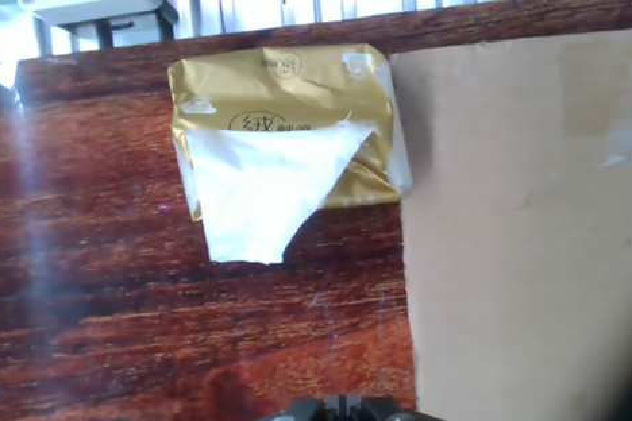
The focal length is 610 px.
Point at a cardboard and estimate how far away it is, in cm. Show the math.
Position in the image: (575, 132)
Edge pixels: (586, 35), (609, 404)
Size in pixels = √((609 − 586)² + (404 − 35)²) = 370 px
Actual size ≈ 24.1 cm
Depth = focal length × actual size ÷ size in pixels = 610 × 24.1 ÷ 370 = 39.7 cm
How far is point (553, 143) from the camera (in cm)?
39.2
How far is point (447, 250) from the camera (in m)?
0.399
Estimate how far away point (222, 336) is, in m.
0.407
